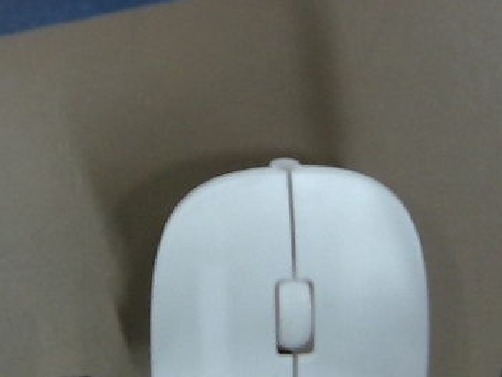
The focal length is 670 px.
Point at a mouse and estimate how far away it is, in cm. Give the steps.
Pixel: (289, 294)
Endpoints: (151, 325), (427, 325)
Span in the image = 427 - 151 = 276 px
Real span ≈ 5.7 cm
Distance from the camera = focal length · real span / span in the image = 670 · 5.7 / 276 = 13.8 cm
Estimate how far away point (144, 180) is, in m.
0.144
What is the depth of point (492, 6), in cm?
13.6
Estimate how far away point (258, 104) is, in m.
0.140
